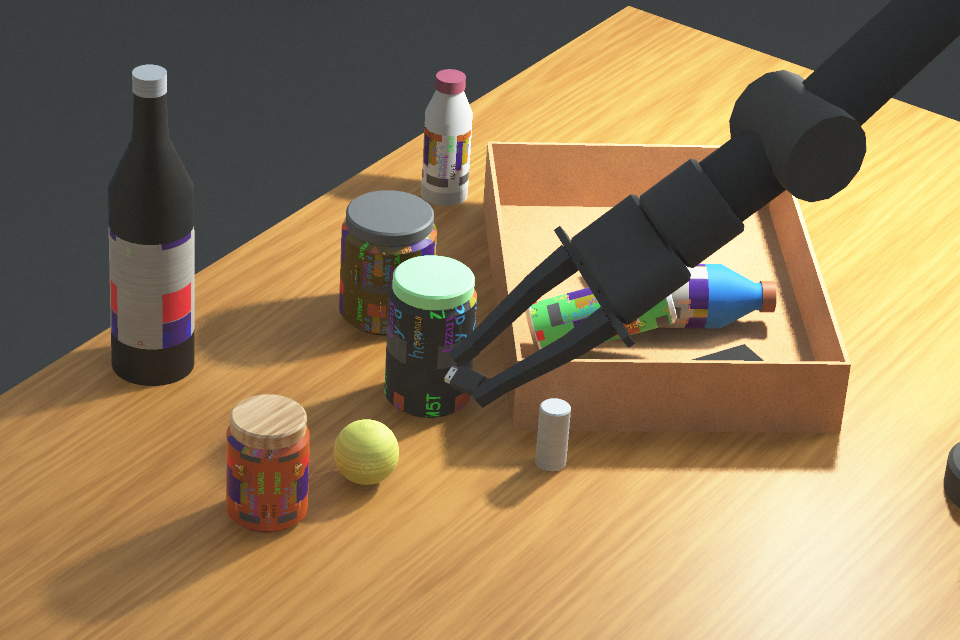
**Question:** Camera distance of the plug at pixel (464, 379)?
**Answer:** 2.01 m.

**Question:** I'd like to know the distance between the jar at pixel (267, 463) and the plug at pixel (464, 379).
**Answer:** 0.29 m.

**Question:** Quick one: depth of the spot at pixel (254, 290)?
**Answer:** 2.61 m.

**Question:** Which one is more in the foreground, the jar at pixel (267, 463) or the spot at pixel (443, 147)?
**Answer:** The jar at pixel (267, 463).

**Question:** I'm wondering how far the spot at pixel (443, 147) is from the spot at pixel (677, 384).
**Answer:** 0.44 m.

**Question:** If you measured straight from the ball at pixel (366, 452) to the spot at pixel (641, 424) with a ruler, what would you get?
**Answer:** 0.27 m.

